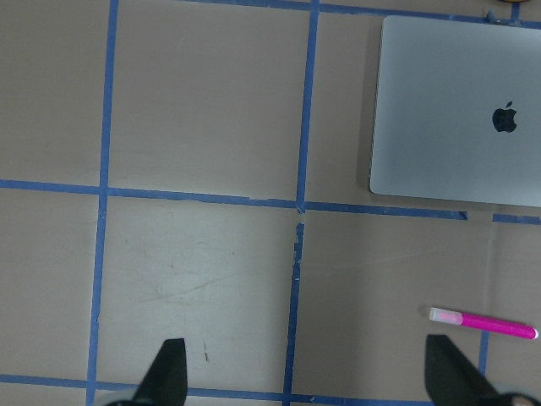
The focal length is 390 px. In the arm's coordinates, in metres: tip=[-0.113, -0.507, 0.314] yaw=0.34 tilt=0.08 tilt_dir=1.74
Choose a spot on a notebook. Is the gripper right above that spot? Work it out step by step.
Notebook: pixel (457, 120)
Going straight down, the gripper lands at: (279, 245)
Gap right in the image ≈ 0.215 m
Gap up in the image ≈ 0.150 m
Image right, in the arm's axes = (cos(yaw), sin(yaw)) = (cos(0.34), sin(0.34)) = (0.943, 0.333)
Image up, in the arm's axes = (-sin(yaw), cos(yaw)) = (-0.333, 0.943)
Move = gap right * image right + gap up * image up = 0.215 * (0.943, 0.333) + 0.150 * (-0.333, 0.943) = (0.153, 0.213) m
Target = tip + move = (-0.113, -0.507) + (0.153, 0.213) = (0.040, -0.294) m
Distance to move = sqrt(0.153^2 + 0.213^2) = 0.262 m
Lined up (within 0.02 m)? 0.262 >= 0.02, so no
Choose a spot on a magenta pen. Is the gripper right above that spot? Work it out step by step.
Magenta pen: pixel (438, 315)
Going straight down, the gripper lands at: (279, 245)
Gap right in the image ≈ 0.193 m
Gap up in the image ≈ -0.087 m
Image right, in the arm's axes = (cos(yaw), sin(yaw)) = (cos(0.34), sin(0.34)) = (0.943, 0.333)
Image up, in the arm's axes = (-sin(yaw), cos(yaw)) = (-0.333, 0.943)
Move = gap right * image right + gap up * image up = 0.193 * (0.943, 0.333) + (-0.087) * (-0.333, 0.943) = (0.211, -0.018) m
Target = tip + move = (-0.113, -0.507) + (0.211, -0.018) = (0.098, -0.525) m
Distance to move = sqrt(0.211^2 + (-0.018)^2) = 0.212 m
Lined up (within 0.02 m)? 0.212 >= 0.02, so no
